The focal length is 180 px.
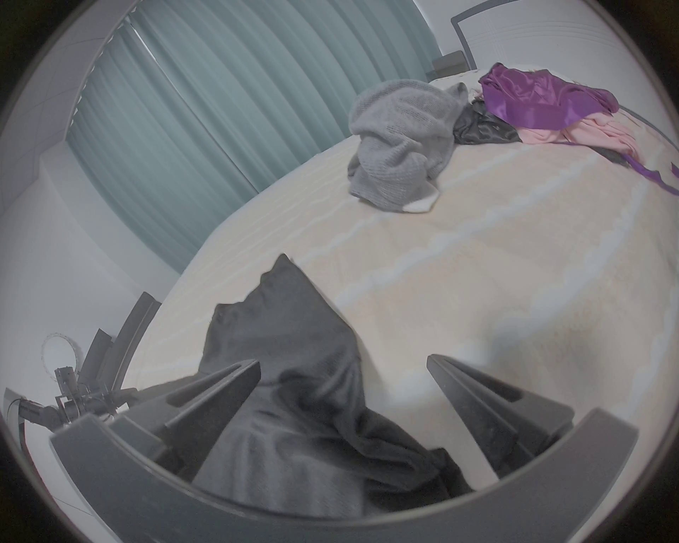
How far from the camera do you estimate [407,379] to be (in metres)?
0.084

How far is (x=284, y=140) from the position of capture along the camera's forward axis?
1.080m

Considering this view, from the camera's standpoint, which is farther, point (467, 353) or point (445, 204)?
point (445, 204)

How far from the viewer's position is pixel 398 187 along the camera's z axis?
0.153 meters

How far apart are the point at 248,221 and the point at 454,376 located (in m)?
0.658

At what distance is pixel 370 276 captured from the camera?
14.3 cm

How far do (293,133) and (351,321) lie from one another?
138.8 cm

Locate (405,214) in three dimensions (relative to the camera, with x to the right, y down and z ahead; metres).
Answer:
(0.066, -0.057, 0.171)

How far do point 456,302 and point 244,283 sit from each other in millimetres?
263

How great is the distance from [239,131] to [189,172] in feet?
1.864

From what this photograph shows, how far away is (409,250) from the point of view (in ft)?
0.457

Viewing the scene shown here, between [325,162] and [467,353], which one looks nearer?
[467,353]

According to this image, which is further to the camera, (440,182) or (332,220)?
(332,220)

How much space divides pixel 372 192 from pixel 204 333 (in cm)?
29.4

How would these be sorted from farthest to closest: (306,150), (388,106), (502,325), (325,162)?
(306,150)
(325,162)
(388,106)
(502,325)

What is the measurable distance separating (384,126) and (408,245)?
0.425 ft

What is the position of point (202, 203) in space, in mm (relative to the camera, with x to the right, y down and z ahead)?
(-1200, -601, 1323)

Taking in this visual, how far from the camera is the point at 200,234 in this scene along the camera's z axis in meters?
1.536

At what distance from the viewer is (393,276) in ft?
0.432

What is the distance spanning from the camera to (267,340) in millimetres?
141

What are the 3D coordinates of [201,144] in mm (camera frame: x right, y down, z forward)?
(-1041, -957, 1001)

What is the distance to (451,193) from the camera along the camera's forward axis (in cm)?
15.9

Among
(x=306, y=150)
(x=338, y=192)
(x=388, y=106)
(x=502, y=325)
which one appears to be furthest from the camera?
(x=306, y=150)
